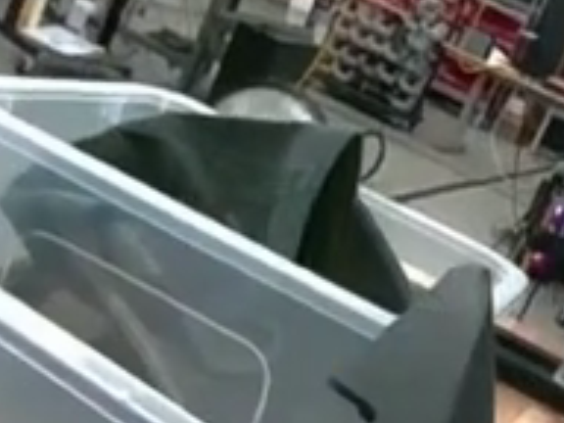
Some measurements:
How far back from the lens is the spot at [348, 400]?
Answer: about 7.5 centimeters
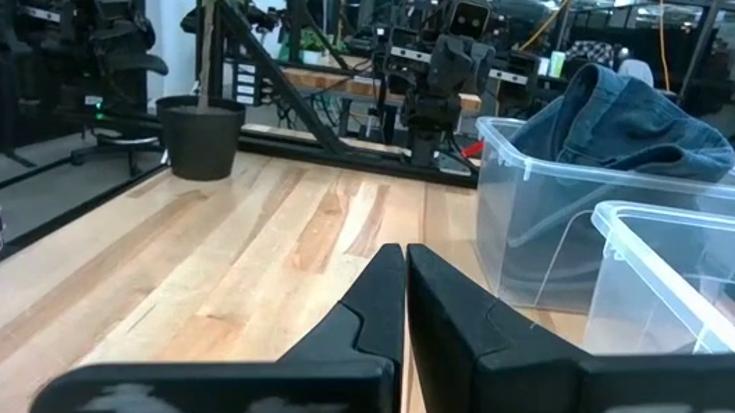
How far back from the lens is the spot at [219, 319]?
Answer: about 36.9 centimeters
